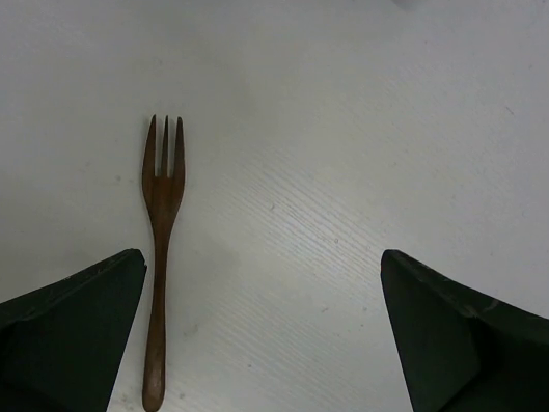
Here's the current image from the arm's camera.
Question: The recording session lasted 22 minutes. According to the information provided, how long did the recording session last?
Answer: The recording session lasted 22 minutes.

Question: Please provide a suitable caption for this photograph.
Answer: A brown fork resting on a pale surface beside an open gripper.

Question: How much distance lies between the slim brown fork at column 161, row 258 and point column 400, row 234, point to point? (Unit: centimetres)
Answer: 16

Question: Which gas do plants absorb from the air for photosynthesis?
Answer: Plants absorb carbon dioxide.

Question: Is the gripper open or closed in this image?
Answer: The gripper is open.

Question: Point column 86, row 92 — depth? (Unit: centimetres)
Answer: 22

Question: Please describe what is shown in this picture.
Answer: A slender brown fork with three tines lies on a pale surface, with two dark gripper fingers visible at the lower left and lower right edges.

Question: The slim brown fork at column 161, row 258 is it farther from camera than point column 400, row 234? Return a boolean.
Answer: false

